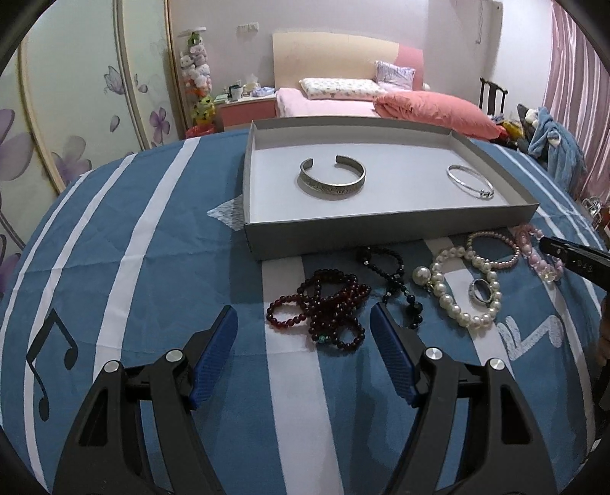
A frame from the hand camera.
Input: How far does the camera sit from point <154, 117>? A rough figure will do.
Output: about 1228 mm
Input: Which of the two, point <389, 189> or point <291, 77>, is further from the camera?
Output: point <291, 77>
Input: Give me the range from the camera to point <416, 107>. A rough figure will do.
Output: about 958 mm
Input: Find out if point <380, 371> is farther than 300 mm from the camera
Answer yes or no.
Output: no
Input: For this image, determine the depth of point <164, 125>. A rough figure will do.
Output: about 1407 mm
